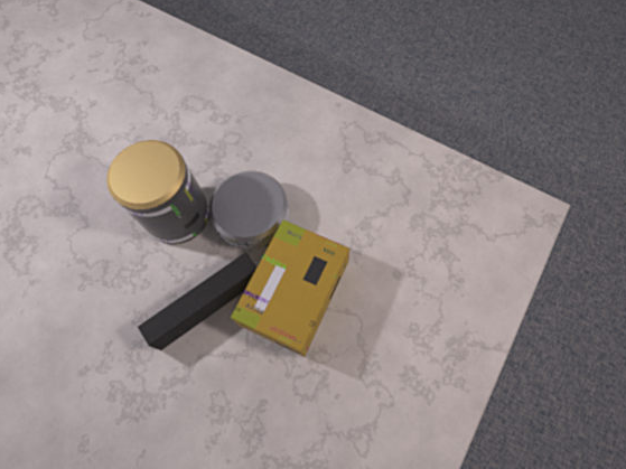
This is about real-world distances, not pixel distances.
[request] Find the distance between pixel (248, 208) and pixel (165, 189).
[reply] 99 mm
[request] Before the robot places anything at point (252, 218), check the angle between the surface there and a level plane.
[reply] 0 degrees
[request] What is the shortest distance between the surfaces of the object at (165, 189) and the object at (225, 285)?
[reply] 61 mm
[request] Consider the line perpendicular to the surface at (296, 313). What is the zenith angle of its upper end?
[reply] 0 degrees
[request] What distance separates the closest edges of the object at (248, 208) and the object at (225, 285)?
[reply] 13 mm
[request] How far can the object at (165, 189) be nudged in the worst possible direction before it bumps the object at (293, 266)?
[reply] 87 mm
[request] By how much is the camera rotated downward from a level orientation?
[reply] 70 degrees
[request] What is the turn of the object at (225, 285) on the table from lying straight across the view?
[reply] 36 degrees
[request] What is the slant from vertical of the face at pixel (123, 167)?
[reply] 90 degrees
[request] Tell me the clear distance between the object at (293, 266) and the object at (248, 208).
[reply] 4 mm
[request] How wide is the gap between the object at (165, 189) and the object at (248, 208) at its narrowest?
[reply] 6 mm
